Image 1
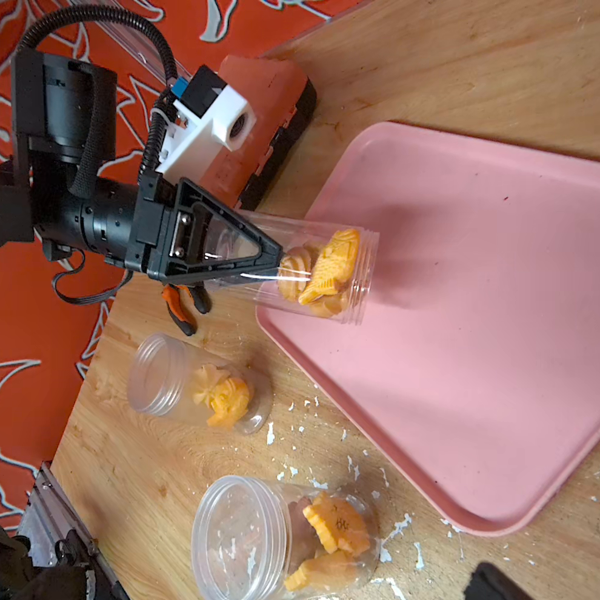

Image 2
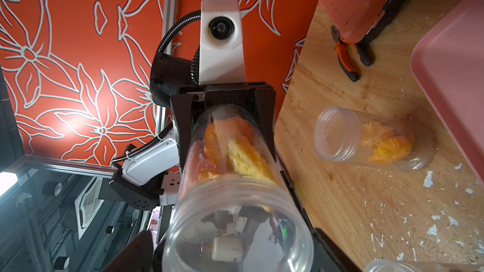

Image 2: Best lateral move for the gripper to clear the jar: left.
